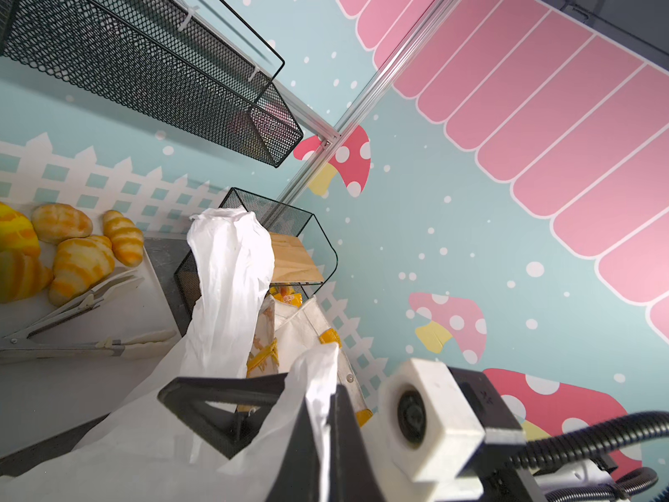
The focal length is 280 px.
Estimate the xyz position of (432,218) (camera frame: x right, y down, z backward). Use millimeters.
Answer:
(246, -78, -716)

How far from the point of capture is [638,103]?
0.544 metres

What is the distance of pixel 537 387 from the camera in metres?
0.613

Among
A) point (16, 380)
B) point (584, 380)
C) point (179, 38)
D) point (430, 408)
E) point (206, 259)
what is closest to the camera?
point (430, 408)

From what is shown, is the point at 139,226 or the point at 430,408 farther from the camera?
the point at 139,226

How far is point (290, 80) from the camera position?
0.621m

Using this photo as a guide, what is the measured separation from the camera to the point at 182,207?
0.695 metres

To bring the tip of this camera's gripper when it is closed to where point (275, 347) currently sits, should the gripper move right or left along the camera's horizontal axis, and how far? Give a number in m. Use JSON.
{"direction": "left", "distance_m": 0.077}

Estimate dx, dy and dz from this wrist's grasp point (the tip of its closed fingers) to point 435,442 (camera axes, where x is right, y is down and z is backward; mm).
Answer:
(38, 13, -3)

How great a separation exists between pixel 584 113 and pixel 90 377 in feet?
3.207

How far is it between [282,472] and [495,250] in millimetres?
701

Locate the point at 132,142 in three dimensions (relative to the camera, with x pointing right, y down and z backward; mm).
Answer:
(-382, -192, -509)

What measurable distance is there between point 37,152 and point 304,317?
1.673 ft

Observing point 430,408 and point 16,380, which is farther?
point 16,380

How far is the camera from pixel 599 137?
56.9 centimetres

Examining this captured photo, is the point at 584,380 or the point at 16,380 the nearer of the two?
the point at 16,380

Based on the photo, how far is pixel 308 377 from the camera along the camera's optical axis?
0.095 metres

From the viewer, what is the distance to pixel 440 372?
0.117 metres

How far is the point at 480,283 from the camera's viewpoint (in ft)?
2.181

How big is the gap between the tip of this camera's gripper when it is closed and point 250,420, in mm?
93

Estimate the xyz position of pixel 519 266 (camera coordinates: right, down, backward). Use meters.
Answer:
(0.404, 0.030, -0.629)

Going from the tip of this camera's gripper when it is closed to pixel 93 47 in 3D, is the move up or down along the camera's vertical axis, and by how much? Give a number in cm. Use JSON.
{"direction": "up", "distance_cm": 22.9}

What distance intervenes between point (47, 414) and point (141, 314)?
18.3 centimetres

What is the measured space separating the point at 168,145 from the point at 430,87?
641 mm

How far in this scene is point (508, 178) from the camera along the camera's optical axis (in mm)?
641

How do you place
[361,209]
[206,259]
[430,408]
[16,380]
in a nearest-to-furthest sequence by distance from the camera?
[430,408] → [206,259] → [16,380] → [361,209]
